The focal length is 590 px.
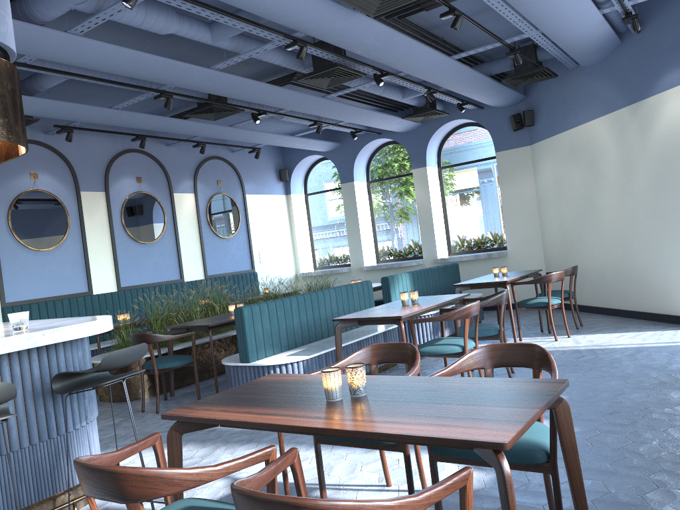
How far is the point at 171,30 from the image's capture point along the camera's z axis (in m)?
5.49

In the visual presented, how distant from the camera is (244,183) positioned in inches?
455

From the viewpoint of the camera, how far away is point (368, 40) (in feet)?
19.3

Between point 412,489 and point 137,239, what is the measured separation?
25.2 ft

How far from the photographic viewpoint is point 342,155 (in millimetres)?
11740

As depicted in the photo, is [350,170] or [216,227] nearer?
[216,227]

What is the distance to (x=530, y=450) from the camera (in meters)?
2.30

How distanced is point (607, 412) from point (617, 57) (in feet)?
16.8

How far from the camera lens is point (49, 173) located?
27.2 feet

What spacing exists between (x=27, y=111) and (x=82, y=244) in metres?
2.34

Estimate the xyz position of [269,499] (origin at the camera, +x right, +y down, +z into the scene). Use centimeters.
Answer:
(-16, 55, 133)

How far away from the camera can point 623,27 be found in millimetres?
7038

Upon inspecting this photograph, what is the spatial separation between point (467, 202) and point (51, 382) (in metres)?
8.78

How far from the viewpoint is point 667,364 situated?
5.14 metres

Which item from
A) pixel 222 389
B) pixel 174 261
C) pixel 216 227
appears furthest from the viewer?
pixel 216 227

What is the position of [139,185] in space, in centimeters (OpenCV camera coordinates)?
(-324, -112, 953)

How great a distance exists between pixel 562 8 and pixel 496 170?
4960mm

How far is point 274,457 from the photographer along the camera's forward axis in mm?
1932

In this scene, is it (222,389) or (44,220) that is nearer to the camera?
(222,389)

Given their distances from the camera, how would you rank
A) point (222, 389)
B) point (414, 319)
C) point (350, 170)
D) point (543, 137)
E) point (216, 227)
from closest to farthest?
point (414, 319) → point (222, 389) → point (543, 137) → point (216, 227) → point (350, 170)

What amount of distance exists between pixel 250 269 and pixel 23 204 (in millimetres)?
4436

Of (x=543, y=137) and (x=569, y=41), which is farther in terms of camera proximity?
(x=543, y=137)

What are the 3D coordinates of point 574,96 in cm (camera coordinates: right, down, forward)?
(331, -224, 834)
